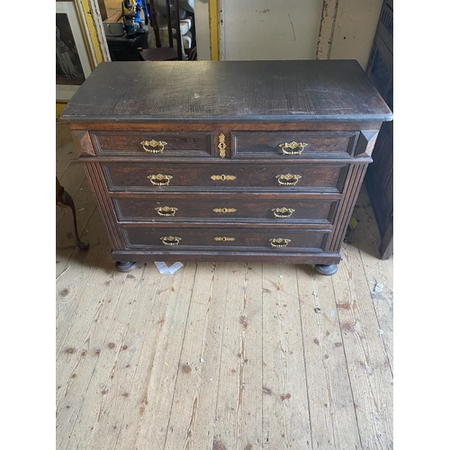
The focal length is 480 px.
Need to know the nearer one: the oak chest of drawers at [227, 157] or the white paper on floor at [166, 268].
the oak chest of drawers
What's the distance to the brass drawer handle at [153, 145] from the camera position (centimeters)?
174.1 centimeters
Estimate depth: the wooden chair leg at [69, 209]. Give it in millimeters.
2210 millimeters
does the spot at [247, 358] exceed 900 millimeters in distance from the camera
yes
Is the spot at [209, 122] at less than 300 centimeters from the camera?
yes
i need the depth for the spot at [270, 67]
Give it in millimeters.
1922 millimeters
